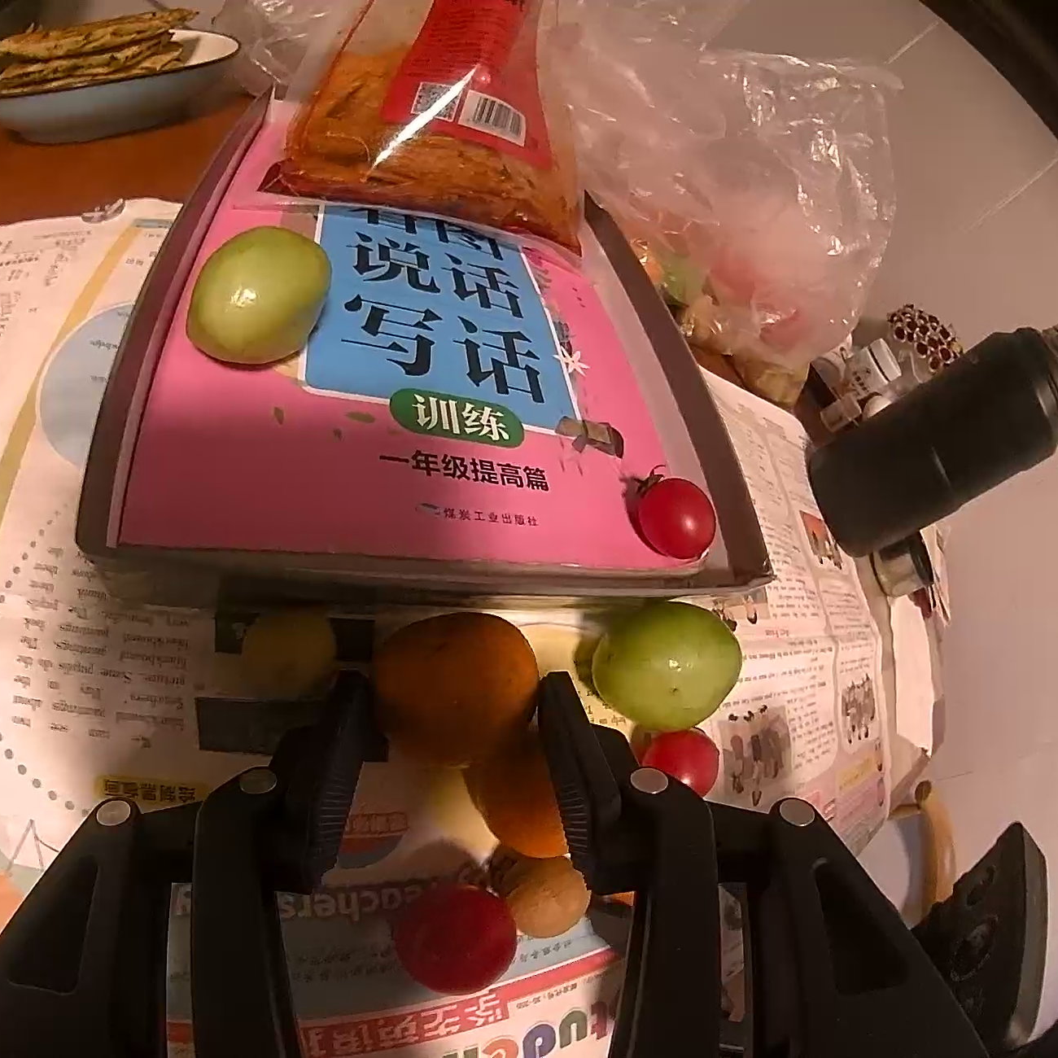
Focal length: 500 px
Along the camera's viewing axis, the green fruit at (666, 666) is 13.7 cm out.
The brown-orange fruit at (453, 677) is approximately 3.5 cm in width.
